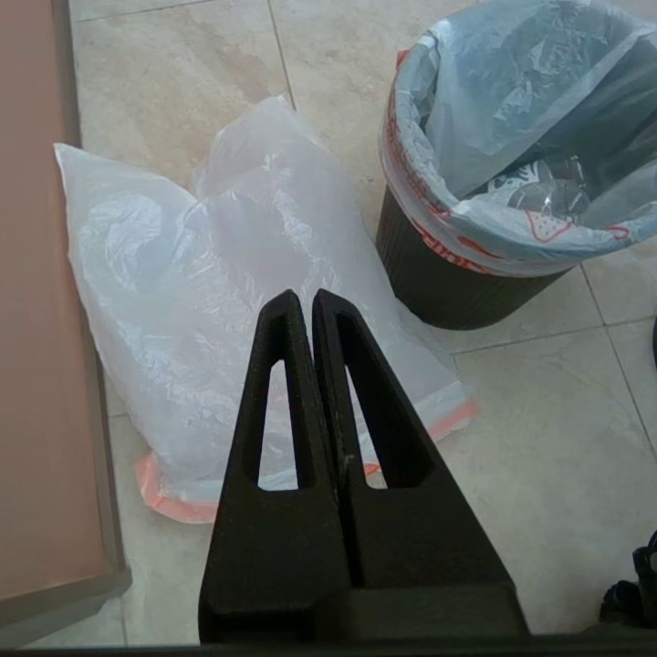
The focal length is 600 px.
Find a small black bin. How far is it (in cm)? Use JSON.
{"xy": [450, 292], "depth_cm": 59.4}
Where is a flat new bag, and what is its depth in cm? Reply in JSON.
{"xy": [222, 275], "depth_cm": 63.0}
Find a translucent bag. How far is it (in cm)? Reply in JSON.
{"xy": [550, 119], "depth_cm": 53.7}
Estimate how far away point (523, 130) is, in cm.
54.9
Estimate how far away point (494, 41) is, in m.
0.522
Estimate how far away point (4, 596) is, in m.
0.401
